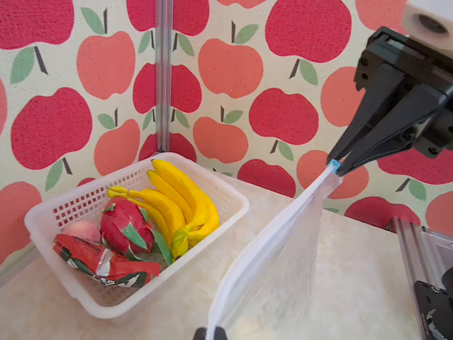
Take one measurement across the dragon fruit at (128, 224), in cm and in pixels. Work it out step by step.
Physical span ≈ 9.0 cm
Endpoints: (100, 229), (149, 222)
Span in the image = √((149 - 100)² + (229 - 222)²) = 49 px
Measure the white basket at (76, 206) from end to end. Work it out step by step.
Physical span ≈ 35.5 cm
Endpoints: (57, 277), (202, 167)
Span in the image = √((202 - 57)² + (277 - 167)²) = 182 px
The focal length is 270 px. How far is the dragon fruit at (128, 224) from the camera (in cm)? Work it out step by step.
Distance from the camera = focal length × physical span / span in the image = 270 × 9.0 / 49 = 49.6 cm
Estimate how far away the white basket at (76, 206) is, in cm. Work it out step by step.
Distance from the camera = focal length × physical span / span in the image = 270 × 35.5 / 182 = 52.7 cm
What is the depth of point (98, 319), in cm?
43.7
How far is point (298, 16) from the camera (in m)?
0.612
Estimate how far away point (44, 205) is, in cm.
47.4
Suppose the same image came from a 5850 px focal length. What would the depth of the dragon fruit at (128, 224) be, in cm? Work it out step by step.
Distance from the camera = focal length × physical span / span in the image = 5850 × 9.0 / 49 = 1074.5 cm
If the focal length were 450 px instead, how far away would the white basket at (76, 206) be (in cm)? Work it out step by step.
Distance from the camera = focal length × physical span / span in the image = 450 × 35.5 / 182 = 87.8 cm
